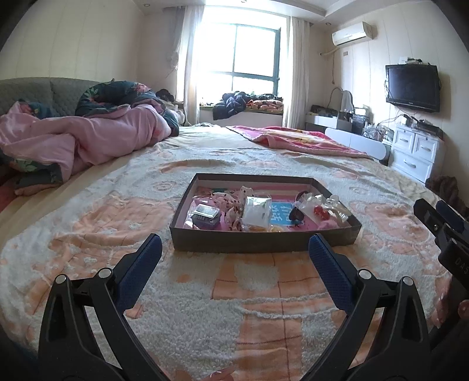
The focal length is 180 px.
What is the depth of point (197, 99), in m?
2.445
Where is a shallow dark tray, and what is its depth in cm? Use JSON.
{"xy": [265, 245], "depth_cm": 23.4}
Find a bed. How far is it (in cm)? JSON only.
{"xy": [88, 234], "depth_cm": 21.8}
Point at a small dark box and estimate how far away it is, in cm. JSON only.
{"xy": [205, 218], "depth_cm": 28.4}
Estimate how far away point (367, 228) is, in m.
0.290
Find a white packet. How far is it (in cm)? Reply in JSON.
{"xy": [258, 211], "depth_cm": 27.6}
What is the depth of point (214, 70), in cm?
282.7
